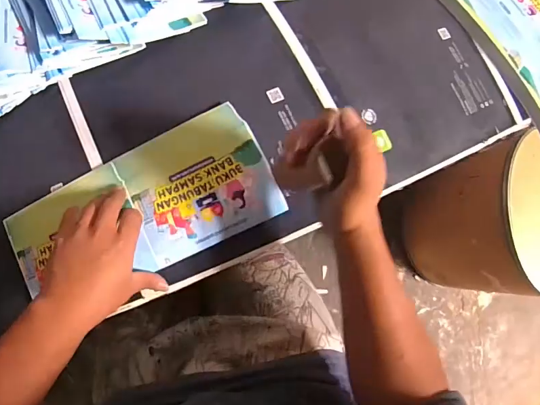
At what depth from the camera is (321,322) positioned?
0.503m

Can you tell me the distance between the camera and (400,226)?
1.195 m

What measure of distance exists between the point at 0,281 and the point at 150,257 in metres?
0.196

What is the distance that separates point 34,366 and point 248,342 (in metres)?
0.251

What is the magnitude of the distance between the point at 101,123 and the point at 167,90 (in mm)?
89

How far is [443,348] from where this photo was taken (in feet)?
4.133

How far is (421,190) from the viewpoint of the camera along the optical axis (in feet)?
3.425

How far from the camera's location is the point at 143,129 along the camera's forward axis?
1.542 feet

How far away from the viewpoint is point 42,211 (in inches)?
16.92

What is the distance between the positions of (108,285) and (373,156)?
258 millimetres

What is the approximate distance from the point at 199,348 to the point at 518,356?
4.660ft

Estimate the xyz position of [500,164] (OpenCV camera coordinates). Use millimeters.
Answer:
(500, -87, 790)

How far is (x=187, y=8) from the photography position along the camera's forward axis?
1.619 ft

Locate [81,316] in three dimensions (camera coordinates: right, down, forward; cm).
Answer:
(-16.3, 10.1, 33.0)

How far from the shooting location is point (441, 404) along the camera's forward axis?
0.314 meters

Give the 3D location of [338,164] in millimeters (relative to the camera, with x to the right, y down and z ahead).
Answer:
(55, -30, 327)

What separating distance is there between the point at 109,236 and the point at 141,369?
201 mm

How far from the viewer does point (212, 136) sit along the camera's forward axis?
1.500 feet
